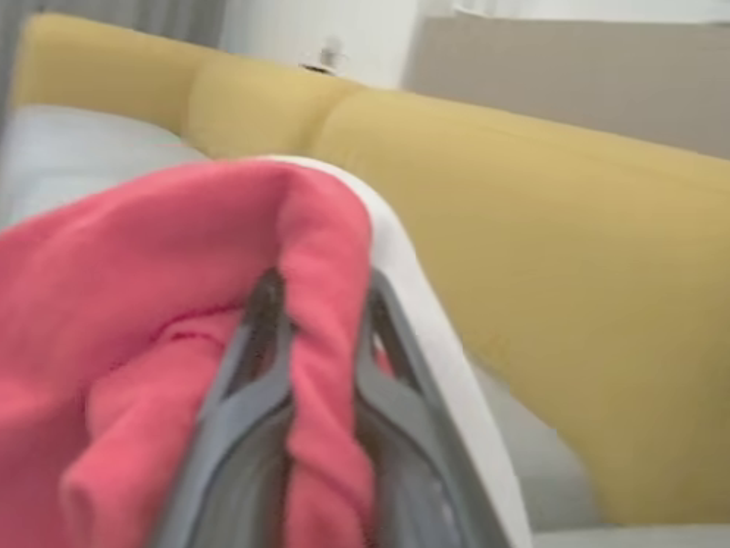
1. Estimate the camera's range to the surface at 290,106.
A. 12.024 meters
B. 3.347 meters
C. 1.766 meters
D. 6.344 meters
C. 1.766 meters
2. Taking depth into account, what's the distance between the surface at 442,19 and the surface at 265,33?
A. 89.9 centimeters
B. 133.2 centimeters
B. 133.2 centimeters
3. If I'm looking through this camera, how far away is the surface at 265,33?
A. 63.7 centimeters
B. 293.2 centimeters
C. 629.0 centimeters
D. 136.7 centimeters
B. 293.2 centimeters
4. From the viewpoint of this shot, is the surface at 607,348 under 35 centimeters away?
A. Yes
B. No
B. No
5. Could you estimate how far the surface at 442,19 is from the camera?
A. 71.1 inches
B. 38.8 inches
A. 71.1 inches
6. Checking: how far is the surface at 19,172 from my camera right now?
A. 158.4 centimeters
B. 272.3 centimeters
A. 158.4 centimeters
